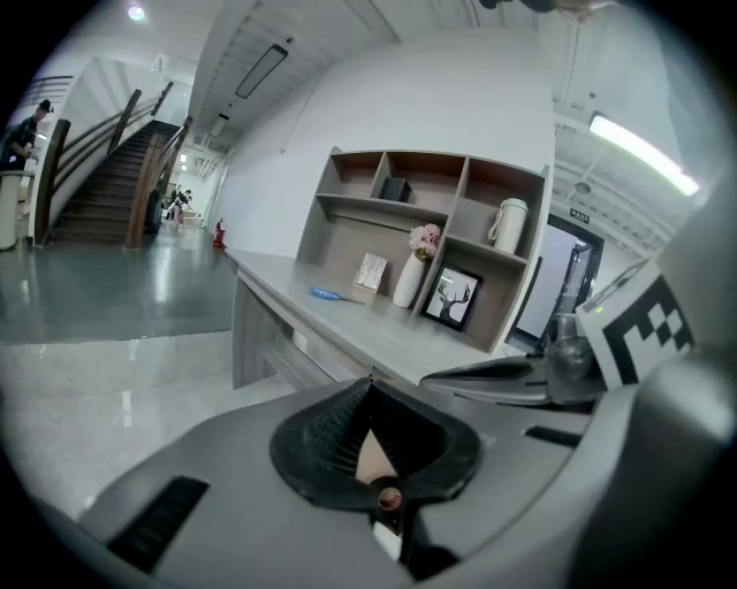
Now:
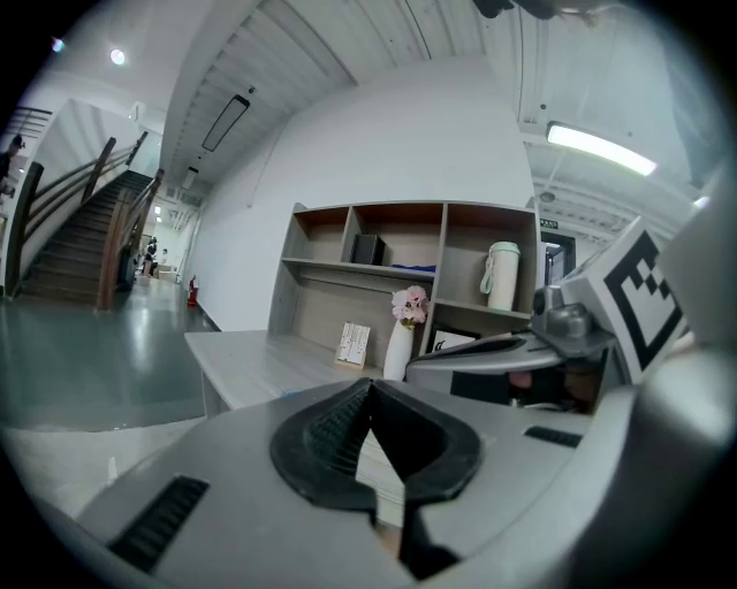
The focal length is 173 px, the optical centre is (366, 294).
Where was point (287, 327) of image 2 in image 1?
[313, 256]
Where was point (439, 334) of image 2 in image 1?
[446, 271]
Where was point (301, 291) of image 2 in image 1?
[329, 227]
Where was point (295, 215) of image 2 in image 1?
[332, 157]
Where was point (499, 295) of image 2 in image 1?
[504, 240]
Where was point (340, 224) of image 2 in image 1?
[372, 169]
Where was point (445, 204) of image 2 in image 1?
[467, 158]
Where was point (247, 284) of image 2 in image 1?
[276, 223]
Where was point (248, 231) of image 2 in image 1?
[280, 175]
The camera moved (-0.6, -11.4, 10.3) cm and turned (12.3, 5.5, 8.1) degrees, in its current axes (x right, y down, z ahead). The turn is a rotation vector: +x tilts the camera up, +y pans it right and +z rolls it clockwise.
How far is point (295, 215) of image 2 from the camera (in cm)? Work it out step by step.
In image 1: (332, 157)
Lens distortion: too large to triangulate
Depth by eye ≈ 69.8 cm
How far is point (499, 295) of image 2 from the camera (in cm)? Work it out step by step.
In image 1: (504, 240)
Lens distortion: too large to triangulate
Depth by eye ≈ 40.0 cm
